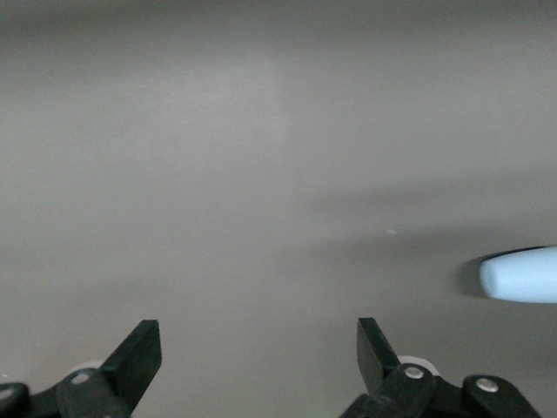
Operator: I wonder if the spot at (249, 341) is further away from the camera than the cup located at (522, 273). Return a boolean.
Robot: True
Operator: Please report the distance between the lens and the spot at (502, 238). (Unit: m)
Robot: I'd say 0.496 meters.
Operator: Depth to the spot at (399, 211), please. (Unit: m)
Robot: Estimated at 0.497 meters.
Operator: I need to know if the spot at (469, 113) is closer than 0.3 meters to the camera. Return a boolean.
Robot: False
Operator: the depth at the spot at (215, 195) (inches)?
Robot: Looks like 20.1 inches.
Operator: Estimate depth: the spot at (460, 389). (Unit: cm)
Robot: It's about 10.5 centimeters away.
